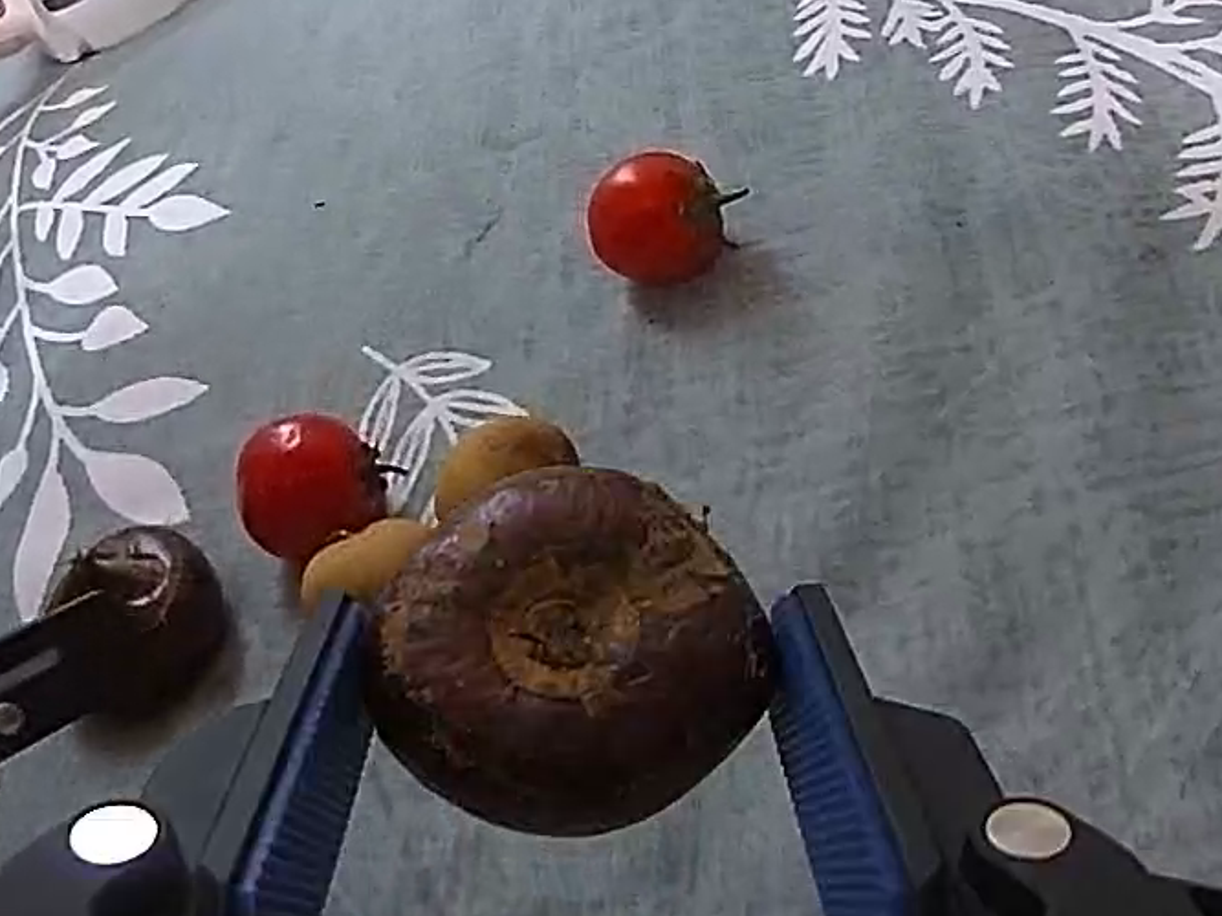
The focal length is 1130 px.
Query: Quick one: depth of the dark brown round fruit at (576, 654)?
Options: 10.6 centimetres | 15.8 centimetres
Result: 10.6 centimetres
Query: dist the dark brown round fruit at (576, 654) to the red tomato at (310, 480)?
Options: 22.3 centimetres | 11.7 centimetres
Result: 11.7 centimetres
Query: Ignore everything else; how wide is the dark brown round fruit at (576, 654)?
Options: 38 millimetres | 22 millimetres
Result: 38 millimetres
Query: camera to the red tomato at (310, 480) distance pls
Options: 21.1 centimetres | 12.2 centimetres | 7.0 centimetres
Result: 21.1 centimetres
